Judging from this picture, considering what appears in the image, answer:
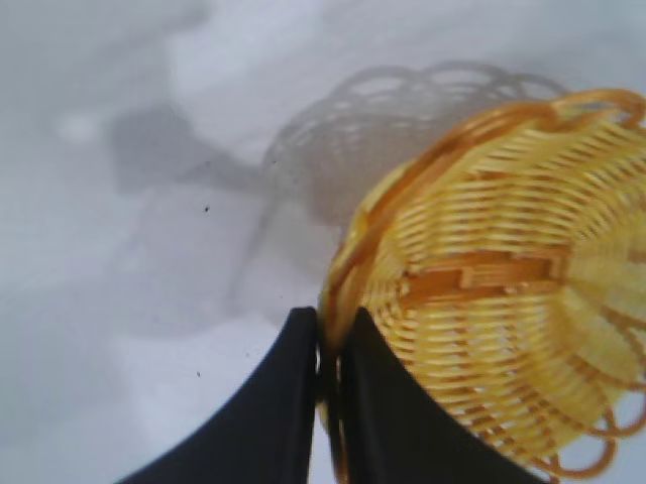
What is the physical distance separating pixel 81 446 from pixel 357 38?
20.4 centimetres

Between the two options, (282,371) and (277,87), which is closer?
(282,371)

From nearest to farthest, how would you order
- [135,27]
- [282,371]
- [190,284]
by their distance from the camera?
[282,371] → [135,27] → [190,284]

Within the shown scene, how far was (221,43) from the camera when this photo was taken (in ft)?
0.598

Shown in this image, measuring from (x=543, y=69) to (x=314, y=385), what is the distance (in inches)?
6.53

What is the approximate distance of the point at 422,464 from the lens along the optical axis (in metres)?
0.064

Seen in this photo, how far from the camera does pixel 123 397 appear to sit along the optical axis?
22.4 cm

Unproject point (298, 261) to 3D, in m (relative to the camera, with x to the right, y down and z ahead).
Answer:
(-0.013, 0.014, 0.216)

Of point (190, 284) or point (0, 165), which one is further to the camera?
point (190, 284)

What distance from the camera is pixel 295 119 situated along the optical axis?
19.7cm

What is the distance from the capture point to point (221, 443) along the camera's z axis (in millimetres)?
70

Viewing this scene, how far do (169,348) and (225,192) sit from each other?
2.86 inches

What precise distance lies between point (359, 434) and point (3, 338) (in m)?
0.184

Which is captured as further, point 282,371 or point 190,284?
point 190,284

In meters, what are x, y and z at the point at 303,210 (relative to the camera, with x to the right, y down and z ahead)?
(-0.011, -0.007, 0.210)

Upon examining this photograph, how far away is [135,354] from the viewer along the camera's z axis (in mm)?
218

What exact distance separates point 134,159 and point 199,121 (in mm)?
27

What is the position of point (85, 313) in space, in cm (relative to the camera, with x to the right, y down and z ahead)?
(-9.6, 3.3, 20.7)

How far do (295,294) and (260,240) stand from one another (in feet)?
0.092

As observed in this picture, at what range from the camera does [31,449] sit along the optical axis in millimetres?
222

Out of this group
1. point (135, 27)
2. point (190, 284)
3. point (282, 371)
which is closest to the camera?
point (282, 371)

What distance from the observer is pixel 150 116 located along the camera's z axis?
186mm

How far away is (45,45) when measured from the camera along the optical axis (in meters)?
0.170
